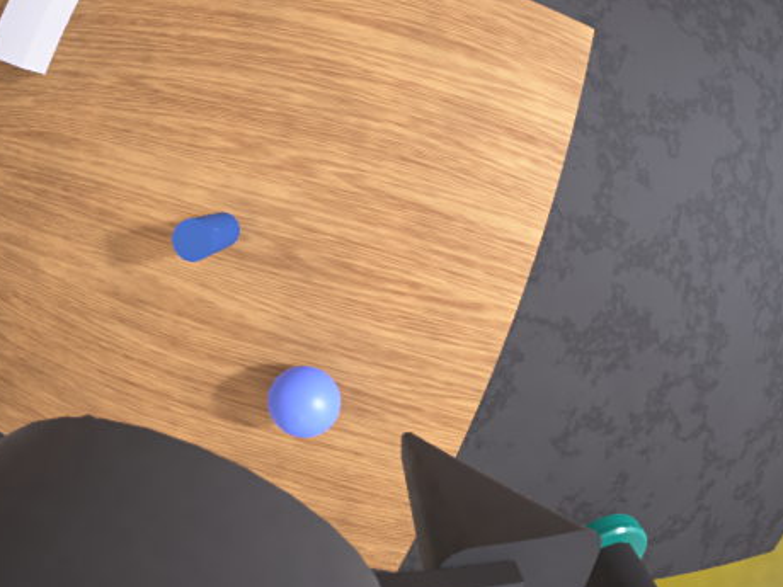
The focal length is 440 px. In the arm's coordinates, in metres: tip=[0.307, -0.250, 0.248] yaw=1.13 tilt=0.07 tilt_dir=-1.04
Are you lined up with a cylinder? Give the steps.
Cylinder: pixel (205, 235)
Spot straight below the gripper: (310, 294)
Offset right in the image: about -0.046 m
Offset up in the image: about 0.040 m
Image right, in the arm's axes = (cos(yaw), sin(yaw)) = (cos(1.13), sin(1.13)) = (0.427, 0.904)
Image up, in the arm's axes = (-sin(yaw), cos(yaw)) = (-0.904, 0.427)
Move = offset right * image right + offset up * image up = -0.046 * (0.427, 0.904) + 0.040 * (-0.904, 0.427) = (-0.056, -0.025) m
Goal = tip + move = (0.307, -0.250) + (-0.056, -0.025) = (0.251, -0.275) m
Distance to move = sqrt((-0.056)^2 + (-0.025)^2) = 0.061 m
Lined up (within 0.02 m)? 0.061 >= 0.02, so no
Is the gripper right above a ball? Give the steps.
Ball: pixel (303, 402)
Spot straight below the gripper: (310, 294)
Offset right in the image: about 0.001 m
Offset up in the image: about -0.051 m
Image right, in the arm's axes = (cos(yaw), sin(yaw)) = (cos(1.13), sin(1.13)) = (0.427, 0.904)
Image up, in the arm's axes = (-sin(yaw), cos(yaw)) = (-0.904, 0.427)
Move = offset right * image right + offset up * image up = 0.001 * (0.427, 0.904) + (-0.051) * (-0.904, 0.427) = (0.047, -0.021) m
Goal = tip + move = (0.307, -0.250) + (0.047, -0.021) = (0.354, -0.271) m
Distance to move = sqrt(0.047^2 + (-0.021)^2) = 0.051 m
Lined up (within 0.02 m)? 0.051 >= 0.02, so no
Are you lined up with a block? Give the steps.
Block: pixel (38, 14)
Spot straight below the gripper: (310, 294)
Offset right in the image: about -0.183 m
Offset up in the image: about 0.190 m
Image right, in the arm's axes = (cos(yaw), sin(yaw)) = (cos(1.13), sin(1.13)) = (0.427, 0.904)
Image up, in the arm's axes = (-sin(yaw), cos(yaw)) = (-0.904, 0.427)
Move = offset right * image right + offset up * image up = -0.183 * (0.427, 0.904) + 0.190 * (-0.904, 0.427) = (-0.250, -0.084) m
Goal = tip + move = (0.307, -0.250) + (-0.250, -0.084) = (0.057, -0.334) m
Distance to move = sqrt((-0.250)^2 + (-0.084)^2) = 0.264 m
Lined up (within 0.02 m)? 0.264 >= 0.02, so no
